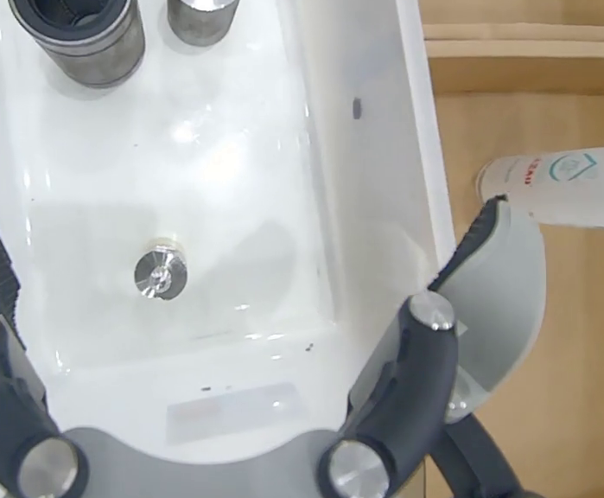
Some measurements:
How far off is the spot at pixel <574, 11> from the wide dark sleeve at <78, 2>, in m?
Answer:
0.312
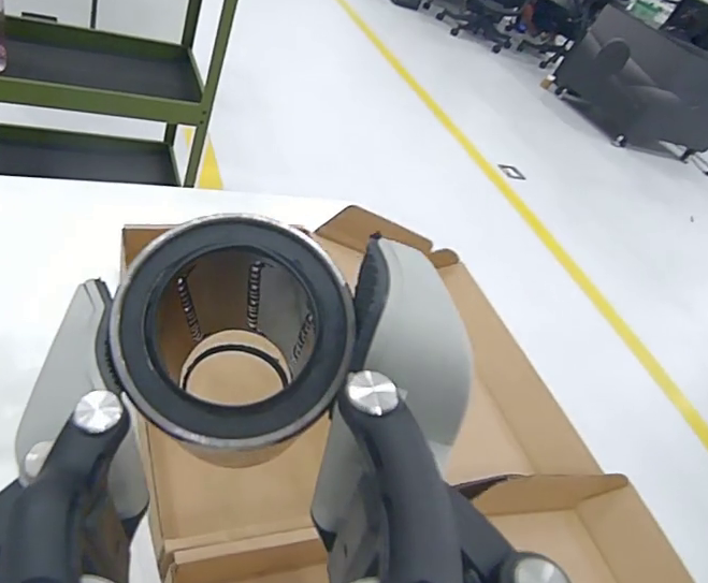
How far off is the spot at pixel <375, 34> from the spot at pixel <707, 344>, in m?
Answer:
2.341
